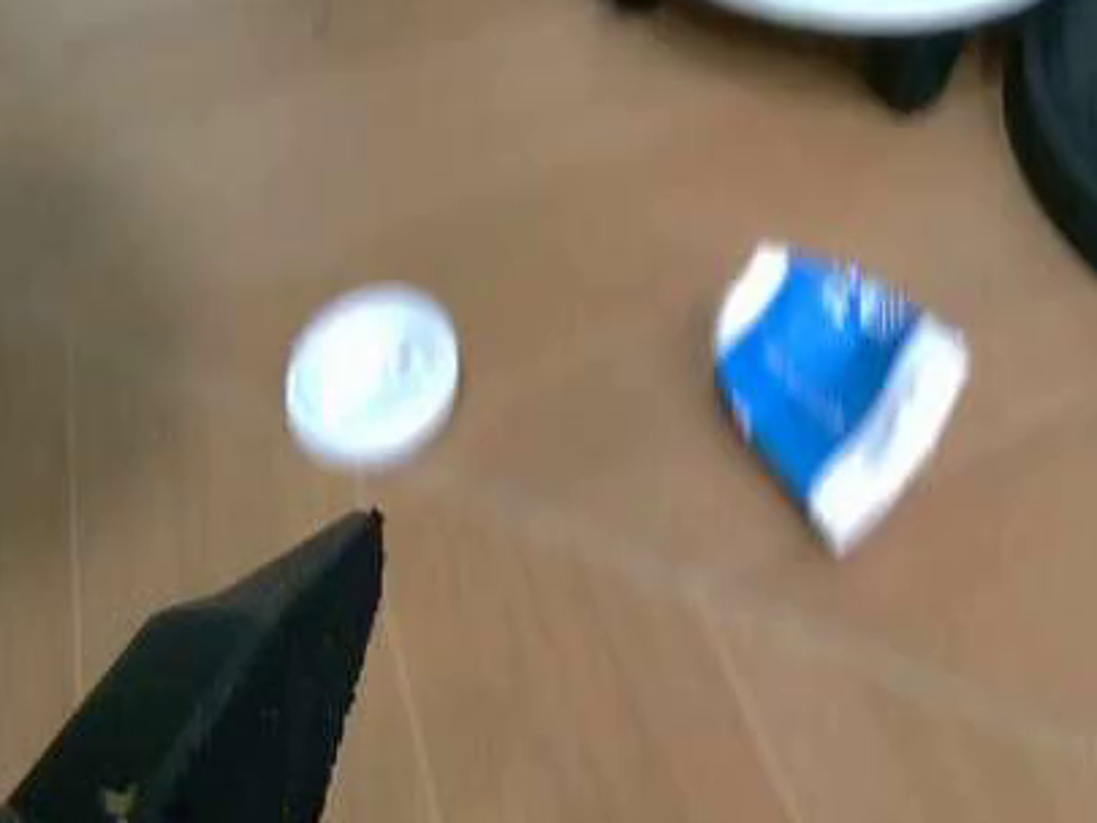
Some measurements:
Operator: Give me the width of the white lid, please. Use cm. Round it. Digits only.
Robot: 10
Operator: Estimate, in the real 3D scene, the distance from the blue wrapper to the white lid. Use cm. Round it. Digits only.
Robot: 25
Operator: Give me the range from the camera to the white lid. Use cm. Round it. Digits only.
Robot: 48
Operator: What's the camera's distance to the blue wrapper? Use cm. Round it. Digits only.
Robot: 45
